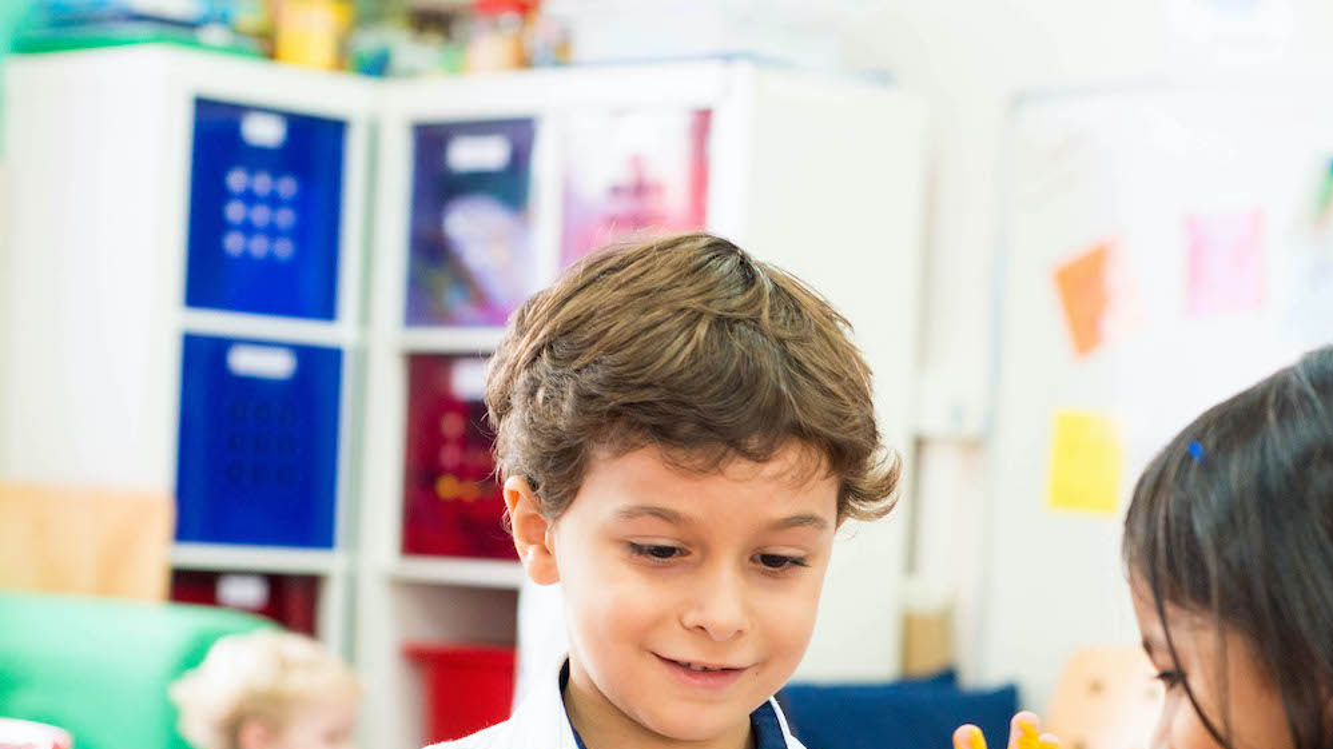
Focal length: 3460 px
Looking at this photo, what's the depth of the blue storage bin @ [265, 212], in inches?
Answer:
About 194.4 in.
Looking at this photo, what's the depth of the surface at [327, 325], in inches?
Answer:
About 197.8 in.
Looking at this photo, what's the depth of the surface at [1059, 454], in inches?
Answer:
About 187.5 in.
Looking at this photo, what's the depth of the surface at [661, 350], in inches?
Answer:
About 66.0 in.
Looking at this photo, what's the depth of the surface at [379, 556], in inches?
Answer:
About 198.6 in.
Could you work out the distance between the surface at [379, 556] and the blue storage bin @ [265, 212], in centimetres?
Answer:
About 51.7 cm.
